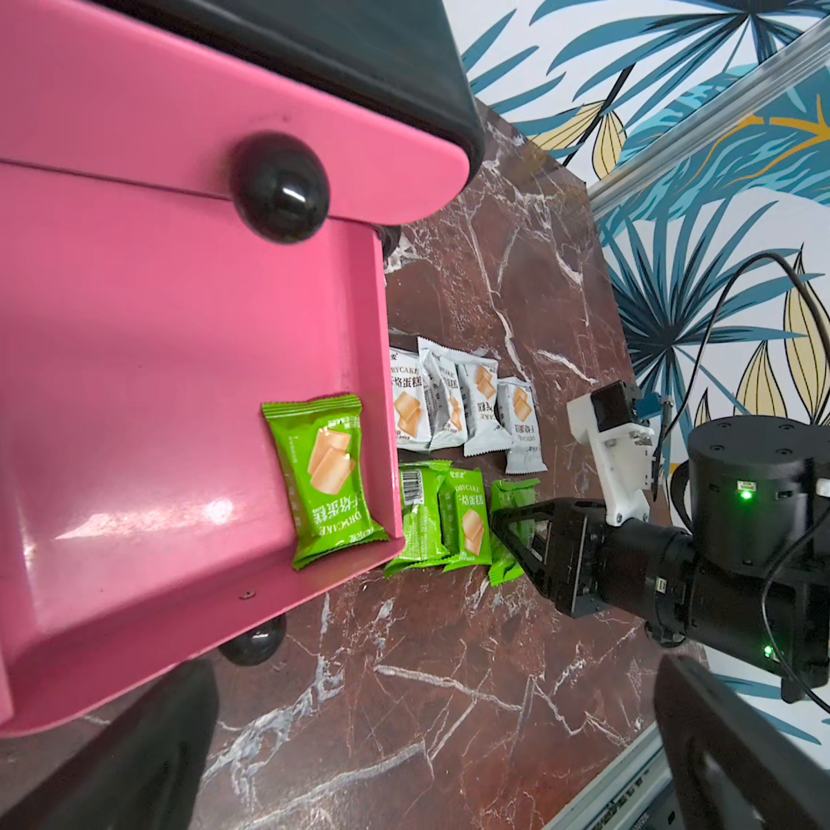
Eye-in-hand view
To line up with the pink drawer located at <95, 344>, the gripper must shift left.
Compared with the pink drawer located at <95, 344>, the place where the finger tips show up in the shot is lower.
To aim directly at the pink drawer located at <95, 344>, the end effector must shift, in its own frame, up.
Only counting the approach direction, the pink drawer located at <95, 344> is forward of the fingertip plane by 11.0 centimetres.
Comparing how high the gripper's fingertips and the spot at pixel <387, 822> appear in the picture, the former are higher.
